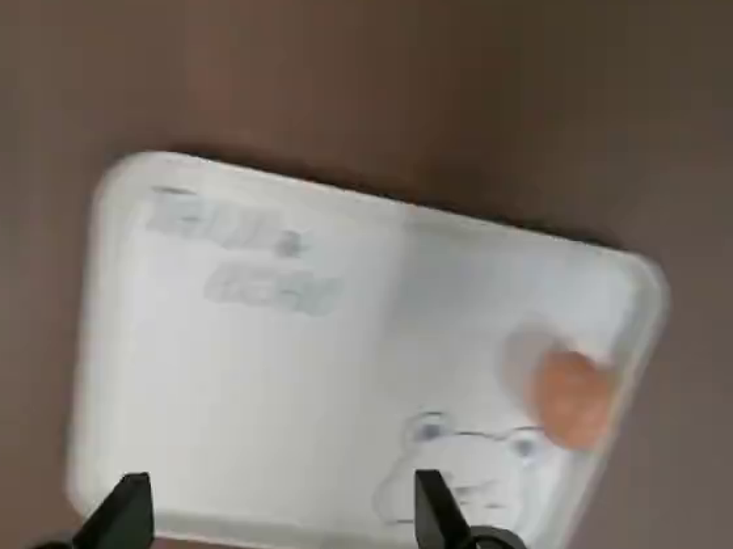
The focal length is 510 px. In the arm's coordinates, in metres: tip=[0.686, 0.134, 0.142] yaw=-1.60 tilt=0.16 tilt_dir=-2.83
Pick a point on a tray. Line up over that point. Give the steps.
Tray: at (289, 364)
Spot straight below the gripper: (287, 335)
Error right in the image: about 0.001 m
Error up in the image: about -0.018 m
Image right, in the arm's axes = (cos(yaw), sin(yaw)) = (cos(-1.60), sin(-1.60)) = (-0.029, -1.000)
Image up, in the arm's axes = (-sin(yaw), cos(yaw)) = (1.000, -0.029)
Move = error right * image right + error up * image up = 0.001 * (-0.029, -1.000) + (-0.018) * (1.000, -0.029) = (-0.018, 0.000) m
New position = tip + move = (0.686, 0.134) + (-0.018, 0.000) = (0.668, 0.134) m
Length of the move = sqrt((-0.018)^2 + 0.000^2) = 0.018 m
Lined up before moving (within 0.02 m)? 0.018 < 0.02, so yes
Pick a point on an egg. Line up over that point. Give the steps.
Egg: at (569, 395)
Spot straight below the gripper: (287, 335)
Error right in the image: about 0.154 m
Error up in the image: about -0.031 m
Image right, in the arm's axes = (cos(yaw), sin(yaw)) = (cos(-1.60), sin(-1.60)) = (-0.029, -1.000)
Image up, in the arm's axes = (-sin(yaw), cos(yaw)) = (1.000, -0.029)
Move = error right * image right + error up * image up = 0.154 * (-0.029, -1.000) + (-0.031) * (1.000, -0.029) = (-0.035, -0.153) m
New position = tip + move = (0.686, 0.134) + (-0.035, -0.153) = (0.651, -0.019) m
Length of the move = sqrt((-0.035)^2 + (-0.153)^2) = 0.157 m
Lined up before moving (within 0.02 m)? 0.157 >= 0.02, so no
